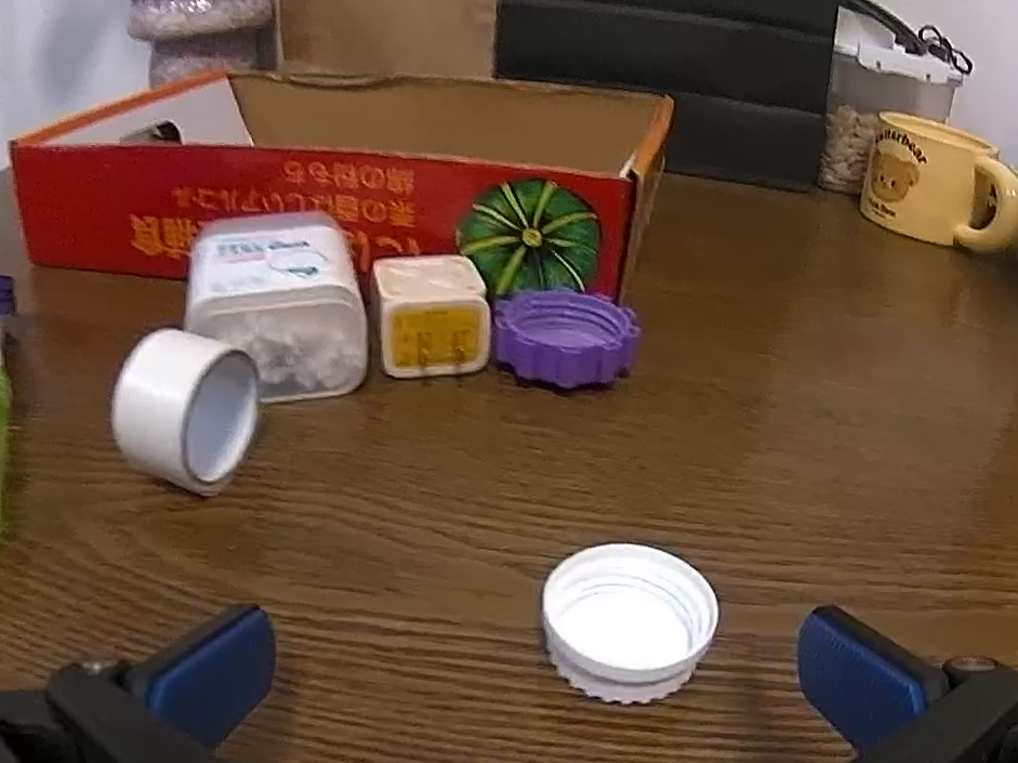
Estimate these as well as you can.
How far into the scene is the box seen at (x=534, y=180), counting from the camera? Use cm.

30.1 centimetres.

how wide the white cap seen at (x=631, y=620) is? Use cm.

4.0 centimetres.

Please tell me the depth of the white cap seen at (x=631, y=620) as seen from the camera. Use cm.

17.9 centimetres.

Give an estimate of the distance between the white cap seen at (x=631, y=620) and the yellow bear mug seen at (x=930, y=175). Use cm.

45.3 centimetres.

